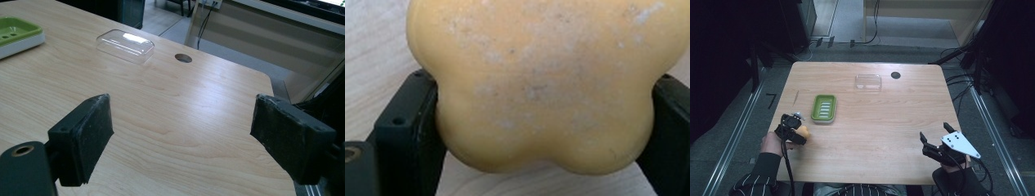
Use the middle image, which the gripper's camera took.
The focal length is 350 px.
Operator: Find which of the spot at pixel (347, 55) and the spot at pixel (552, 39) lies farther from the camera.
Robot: The spot at pixel (347, 55).
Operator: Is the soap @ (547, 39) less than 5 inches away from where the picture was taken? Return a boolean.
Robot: True
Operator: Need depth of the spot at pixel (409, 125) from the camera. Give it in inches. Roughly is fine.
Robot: 3 inches.
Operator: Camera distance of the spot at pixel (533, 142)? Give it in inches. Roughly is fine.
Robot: 3 inches.
